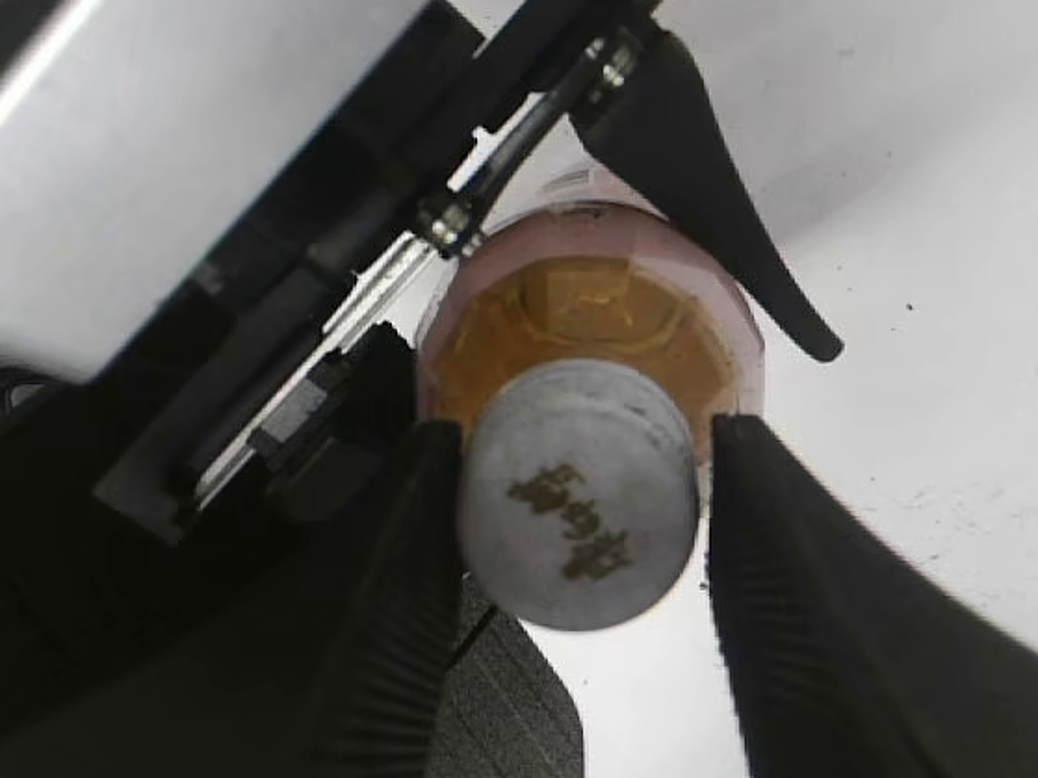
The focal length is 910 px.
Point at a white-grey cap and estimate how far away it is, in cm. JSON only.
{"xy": [580, 476], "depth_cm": 10.4}
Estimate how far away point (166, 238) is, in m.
0.08
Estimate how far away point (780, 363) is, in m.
0.32
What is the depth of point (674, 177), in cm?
15.1
